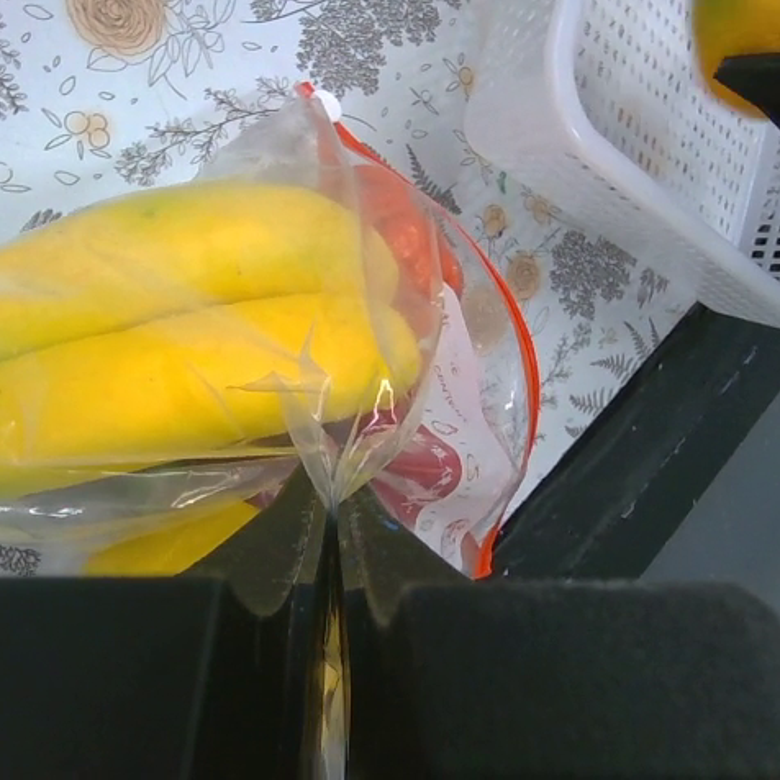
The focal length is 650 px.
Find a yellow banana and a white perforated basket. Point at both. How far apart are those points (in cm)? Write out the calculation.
Yellow banana: pixel (174, 387), depth ≈ 17.1 cm
White perforated basket: pixel (615, 74), depth ≈ 41.2 cm
Difference in the image plane ≈ 30.3 cm
Depth difference = 41.2 - 17.1 = 24.1 cm
Distance = √(difference in the image plane² + depth difference²) = √(30.3² + 24.1²) = 38.7 cm
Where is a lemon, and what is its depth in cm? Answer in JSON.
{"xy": [734, 25], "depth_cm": 29.7}
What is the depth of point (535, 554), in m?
0.41
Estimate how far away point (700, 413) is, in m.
0.49
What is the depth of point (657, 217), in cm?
29.1
